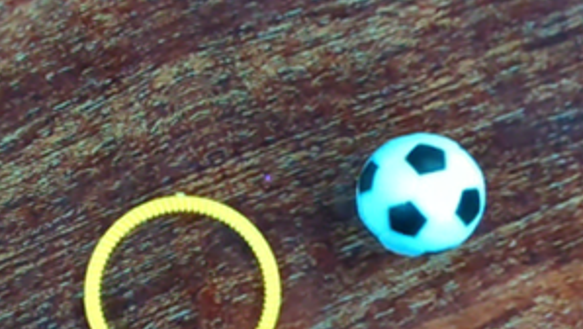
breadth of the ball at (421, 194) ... 0.03 metres
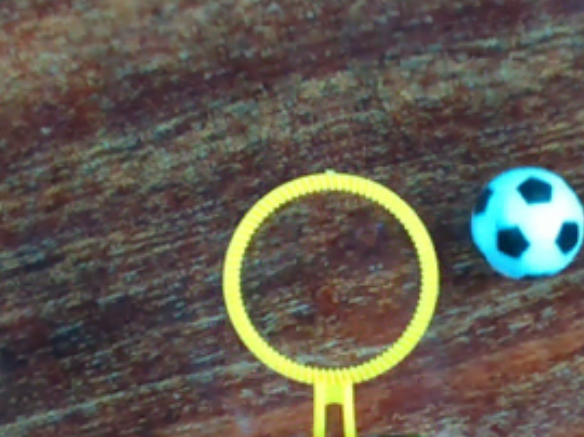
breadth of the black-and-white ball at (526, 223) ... 0.03 metres
